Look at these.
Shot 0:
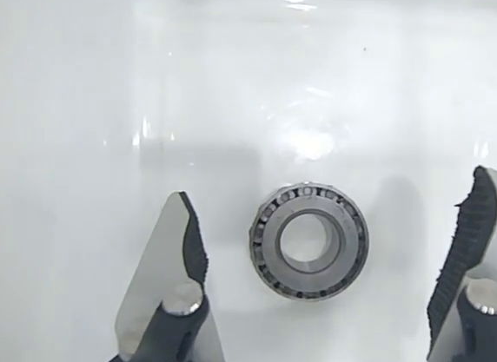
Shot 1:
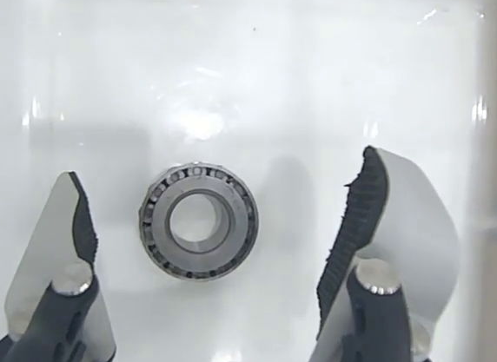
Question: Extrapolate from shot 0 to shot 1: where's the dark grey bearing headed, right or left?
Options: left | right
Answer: left

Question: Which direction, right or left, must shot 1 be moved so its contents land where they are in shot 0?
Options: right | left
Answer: right

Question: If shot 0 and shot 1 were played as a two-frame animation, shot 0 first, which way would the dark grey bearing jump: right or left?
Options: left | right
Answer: left

